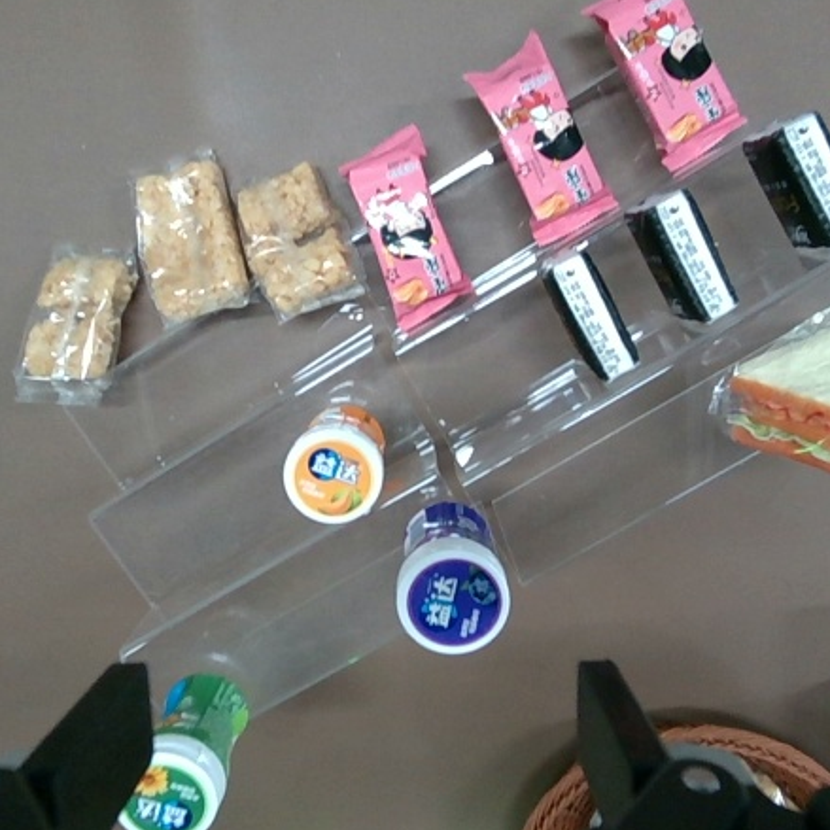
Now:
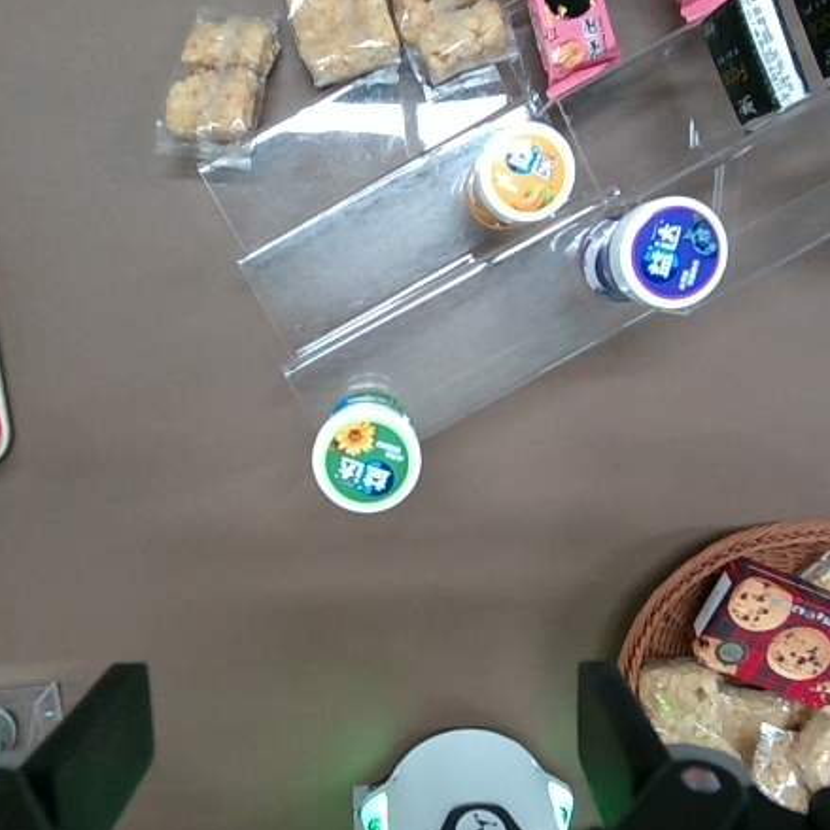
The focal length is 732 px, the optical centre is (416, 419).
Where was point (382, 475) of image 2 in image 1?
[180, 813]
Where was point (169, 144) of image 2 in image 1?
[29, 389]
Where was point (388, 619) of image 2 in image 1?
[291, 806]
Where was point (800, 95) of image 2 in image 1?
[628, 366]
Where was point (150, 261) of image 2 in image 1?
[32, 483]
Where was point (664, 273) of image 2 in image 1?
[443, 623]
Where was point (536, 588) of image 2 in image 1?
[435, 776]
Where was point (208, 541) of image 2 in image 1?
hidden
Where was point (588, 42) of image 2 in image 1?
[432, 279]
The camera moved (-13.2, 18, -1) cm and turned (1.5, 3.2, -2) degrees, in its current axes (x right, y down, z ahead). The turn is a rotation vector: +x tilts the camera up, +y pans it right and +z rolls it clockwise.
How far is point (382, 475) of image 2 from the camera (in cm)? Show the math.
Match in image 1: (180, 813)
Lens distortion: small
Without the rotation = (180, 813) rotated by (-1.5, -3.2, 2) degrees = (116, 837)
Shift in y = 837 - 475 = 362 px
Pixels from centre = 837 - 419 = 418 px
Depth = (focal length * move down - pixels from centre * move ahead) / shift = (732 * 18 - 418 * (-1)) / 362 = (13176 - (-418)) / 362 = 13594 / 362 = 37.6 cm
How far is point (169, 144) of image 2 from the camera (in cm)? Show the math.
Match in image 1: (29, 389)
Lens distortion: small
Without the rotation = (29, 389) rotated by (-1.5, -3.2, 2) degrees = (-24, 393)
Shift in y = 393 - 144 = 249 px
Pixels from centre = 393 - 419 = -26 px
Depth = (focal length * move down - pixels from centre * move ahead) / shift = (732 * 18 - (-26) * (-1)) / 249 = (13176 - 26) / 249 = 13150 / 249 = 52.8 cm
